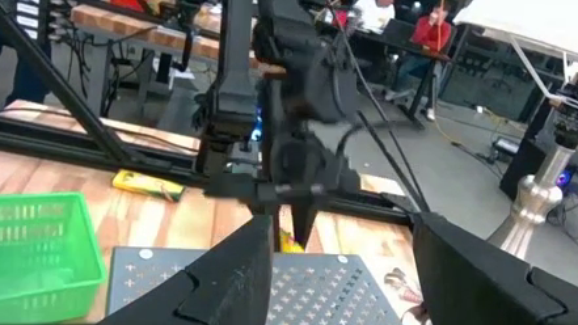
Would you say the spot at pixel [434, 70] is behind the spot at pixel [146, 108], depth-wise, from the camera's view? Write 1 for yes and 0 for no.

1

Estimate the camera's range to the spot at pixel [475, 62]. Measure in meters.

5.09 m

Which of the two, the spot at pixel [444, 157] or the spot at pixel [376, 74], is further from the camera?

the spot at pixel [376, 74]

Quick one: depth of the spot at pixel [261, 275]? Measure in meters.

0.09 m

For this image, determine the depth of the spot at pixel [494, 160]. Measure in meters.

4.18 m

